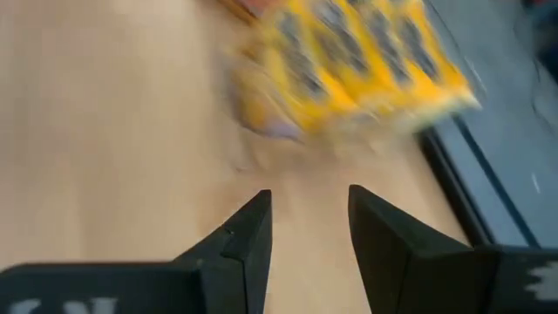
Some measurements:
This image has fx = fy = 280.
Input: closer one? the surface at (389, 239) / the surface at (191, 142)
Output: the surface at (389, 239)
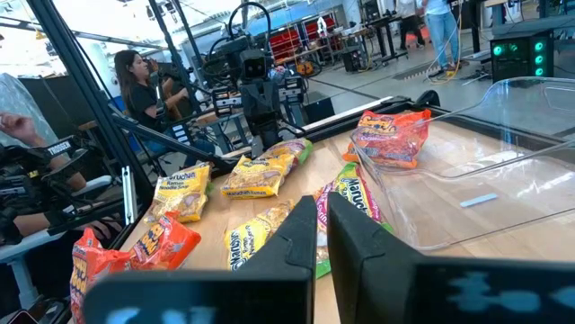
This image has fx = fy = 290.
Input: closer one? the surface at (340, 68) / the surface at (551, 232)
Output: the surface at (551, 232)
